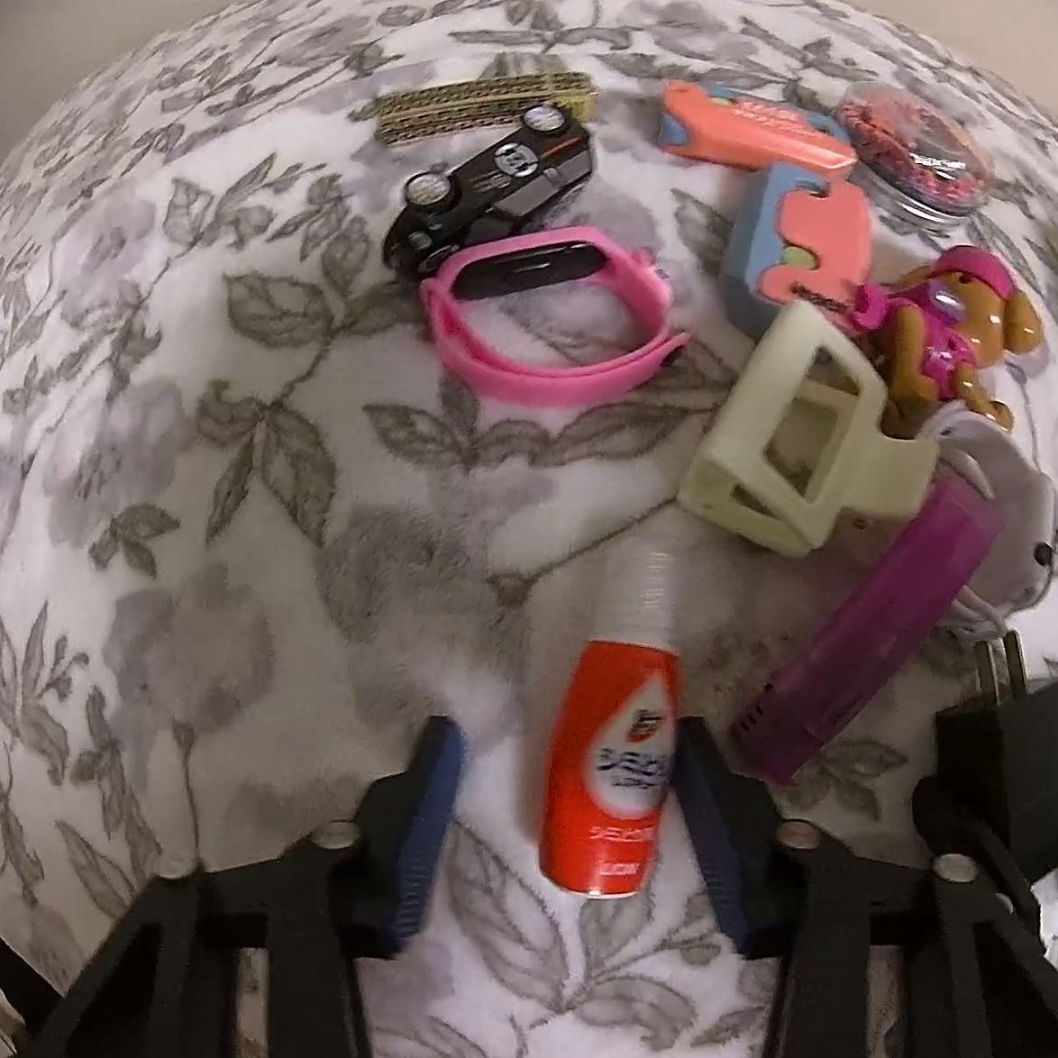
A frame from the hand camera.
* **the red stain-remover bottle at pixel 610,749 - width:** 2.4cm
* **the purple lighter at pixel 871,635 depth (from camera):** 10.8cm
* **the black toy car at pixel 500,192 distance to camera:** 11.8cm
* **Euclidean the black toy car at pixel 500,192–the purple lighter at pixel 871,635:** 14.2cm
